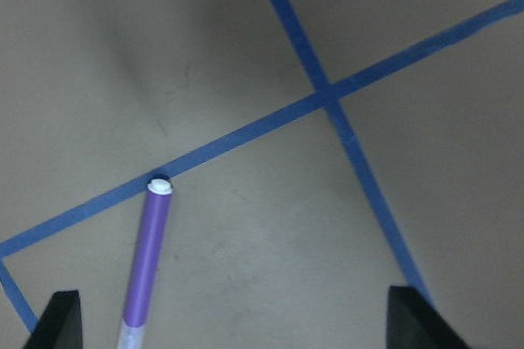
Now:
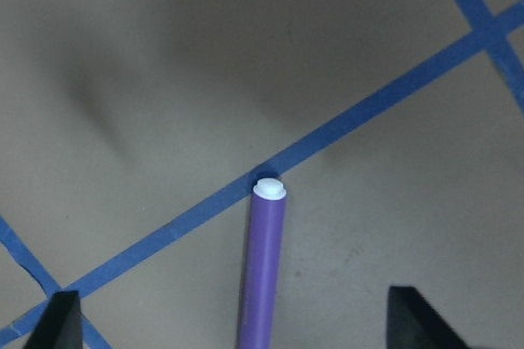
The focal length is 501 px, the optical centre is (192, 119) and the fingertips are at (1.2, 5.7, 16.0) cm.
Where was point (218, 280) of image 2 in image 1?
[115, 254]
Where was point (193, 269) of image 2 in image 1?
[97, 243]
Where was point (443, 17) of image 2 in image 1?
[296, 80]
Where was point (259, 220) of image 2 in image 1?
[149, 209]
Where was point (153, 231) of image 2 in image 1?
[70, 209]
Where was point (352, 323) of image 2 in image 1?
[214, 301]
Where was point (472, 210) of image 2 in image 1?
[308, 224]
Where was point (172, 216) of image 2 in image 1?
[85, 199]
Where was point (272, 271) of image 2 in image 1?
[155, 250]
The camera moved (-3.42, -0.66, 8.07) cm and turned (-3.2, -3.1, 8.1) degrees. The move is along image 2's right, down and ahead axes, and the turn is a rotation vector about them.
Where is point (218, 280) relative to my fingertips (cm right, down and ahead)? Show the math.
In image 1: (115, 254)
Lens distortion: small
With the camera's turn undone = (115, 254) rotated by (3.2, 3.1, -8.1) degrees = (161, 231)
Parallax in x = 161 - 218 = -57 px
Pixels from centre = 161 - 192 = -31 px
Depth = (focal length * move right - pixels from centre * move ahead) / parallax = (501 * (-3.42) - (-31) * 8.07) / (-57) = (-1713.42 - (-250.17)) / (-57) = -1463.25 / (-57) = 25.7 cm
Right of the camera = (x - centre x) * depth / focal length = (218 - 192) * 25.7 / 501 = 1.3 cm
Down from the camera = (y - centre y) * depth / focal length = (280 - 119) * 25.7 / 501 = 8.3 cm
Offset = (right, down, depth) - fingertips = (1.3, 8.3, 25.7) - (1.2, 5.7, 16.0) = (0.1, 2.6, 9.7) cm
Between the fingers? no
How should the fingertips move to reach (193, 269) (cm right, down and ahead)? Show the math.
In image 1: (97, 243)
Lens distortion: small
With the camera's turn undone = (97, 243) rotated by (3.2, 3.1, -8.1) degrees = (142, 223)
Parallax in x = 142 - 193 = -51 px
Pixels from centre = 142 - 192 = -50 px
Depth = (focal length * move right - pixels from centre * move ahead) / parallax = (501 * (-3.42) - (-50) * 8.07) / (-51) = (-1713.42 - (-403.5)) / (-51) = -1309.92 / (-51) = 25.7 cm
Right of the camera = (x - centre x) * depth / focal length = (193 - 192) * 25.7 / 501 = 0.1 cm
Down from the camera = (y - centre y) * depth / focal length = (269 - 119) * 25.7 / 501 = 7.7 cm
Offset = (right, down, depth) - fingertips = (0.1, 7.7, 25.7) - (1.2, 5.7, 16.0) = (-1.1, 2.0, 9.7) cm
Between the fingers? no
